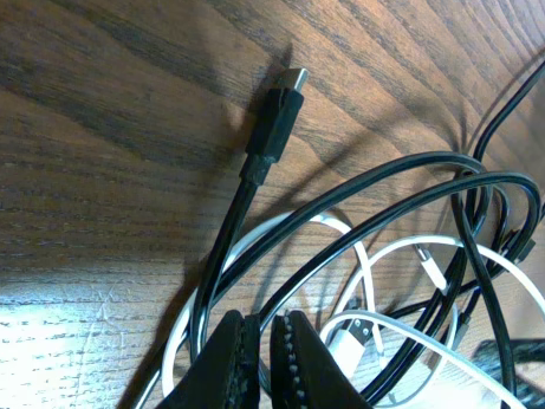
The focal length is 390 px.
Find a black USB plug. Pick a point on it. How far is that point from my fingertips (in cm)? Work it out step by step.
Where the fingertips would meet: at (262, 332), depth ≈ 9.5 cm
Black USB plug: at (283, 102), depth ≈ 10.0 cm
Ahead = object depth − fingertip depth = 10.0 − 9.5 = 0.5 cm
Right of the fingertips ≈ 0.5 cm
Down from the fingertips ≈ -5.8 cm
Total distance = √(ahead² + right² + down²) = √(0.5² + 0.5² + (-5.8)²) = 5.8 cm
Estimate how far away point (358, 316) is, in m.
0.163
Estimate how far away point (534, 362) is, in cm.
19.5
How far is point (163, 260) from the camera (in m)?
0.100
